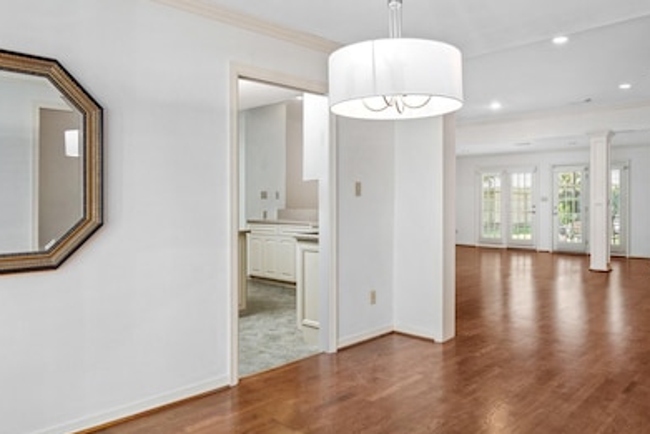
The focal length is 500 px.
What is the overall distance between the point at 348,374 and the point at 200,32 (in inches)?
97.2

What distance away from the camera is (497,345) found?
403 centimetres

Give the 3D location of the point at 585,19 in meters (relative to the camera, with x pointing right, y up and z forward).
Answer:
(1.81, 1.37, 3.25)

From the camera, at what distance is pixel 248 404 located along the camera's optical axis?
306 centimetres

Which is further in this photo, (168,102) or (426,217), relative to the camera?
(426,217)

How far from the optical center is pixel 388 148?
4.45 metres

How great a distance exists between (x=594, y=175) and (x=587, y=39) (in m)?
4.37

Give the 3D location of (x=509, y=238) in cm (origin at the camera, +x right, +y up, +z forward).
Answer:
(437, -51, 1132)

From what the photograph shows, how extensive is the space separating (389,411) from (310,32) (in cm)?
265

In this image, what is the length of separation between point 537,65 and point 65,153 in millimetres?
4469

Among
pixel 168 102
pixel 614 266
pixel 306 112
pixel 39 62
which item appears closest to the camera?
pixel 39 62

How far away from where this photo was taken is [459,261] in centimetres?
923

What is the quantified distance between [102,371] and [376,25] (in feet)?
9.17

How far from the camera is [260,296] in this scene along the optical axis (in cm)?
633

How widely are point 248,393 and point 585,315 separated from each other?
11.7ft

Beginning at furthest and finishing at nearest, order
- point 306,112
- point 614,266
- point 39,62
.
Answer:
point 614,266
point 306,112
point 39,62

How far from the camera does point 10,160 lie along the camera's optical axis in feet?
8.29

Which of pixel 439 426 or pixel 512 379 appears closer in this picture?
pixel 439 426

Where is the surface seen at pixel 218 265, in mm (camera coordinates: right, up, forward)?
(-668, -309, 3290)

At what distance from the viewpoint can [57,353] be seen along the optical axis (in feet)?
8.82

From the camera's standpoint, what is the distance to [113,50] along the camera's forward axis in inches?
112

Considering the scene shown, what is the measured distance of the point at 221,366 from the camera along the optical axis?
3.33m

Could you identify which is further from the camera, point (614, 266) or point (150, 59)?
point (614, 266)
